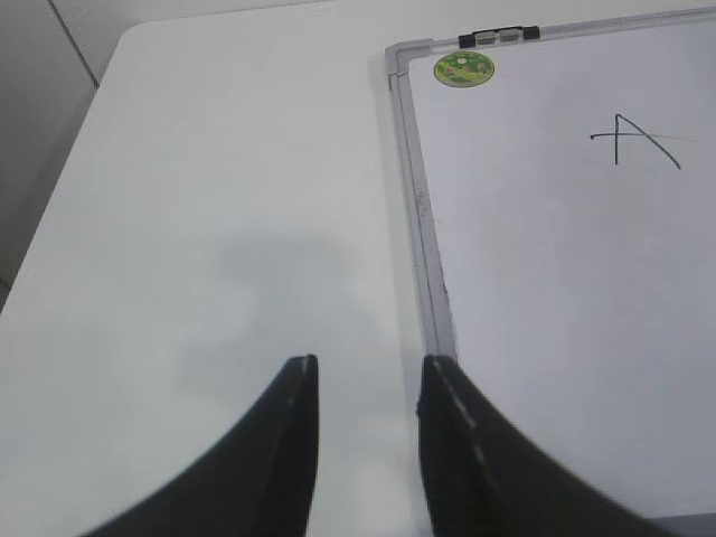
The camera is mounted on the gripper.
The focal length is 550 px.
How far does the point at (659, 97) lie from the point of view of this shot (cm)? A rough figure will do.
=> It's roughly 49 cm from the lens.
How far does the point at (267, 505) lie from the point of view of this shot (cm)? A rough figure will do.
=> It's roughly 7 cm from the lens.
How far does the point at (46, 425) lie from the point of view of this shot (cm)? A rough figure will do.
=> It's roughly 36 cm from the lens.
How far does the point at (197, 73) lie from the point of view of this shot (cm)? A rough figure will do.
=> It's roughly 59 cm from the lens.
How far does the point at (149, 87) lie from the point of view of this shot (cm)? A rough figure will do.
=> It's roughly 58 cm from the lens.
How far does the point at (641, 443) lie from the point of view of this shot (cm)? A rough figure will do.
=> It's roughly 32 cm from the lens.
